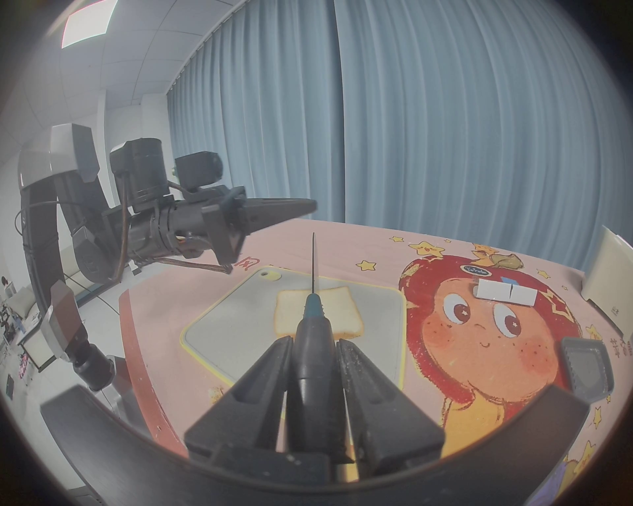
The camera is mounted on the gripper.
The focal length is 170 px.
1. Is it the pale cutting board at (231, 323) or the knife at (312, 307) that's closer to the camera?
the knife
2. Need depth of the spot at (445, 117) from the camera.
55.9 centimetres
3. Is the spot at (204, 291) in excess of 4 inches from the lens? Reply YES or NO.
YES
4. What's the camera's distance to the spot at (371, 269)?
29.6 centimetres
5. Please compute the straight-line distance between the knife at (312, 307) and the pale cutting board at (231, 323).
15.9 centimetres
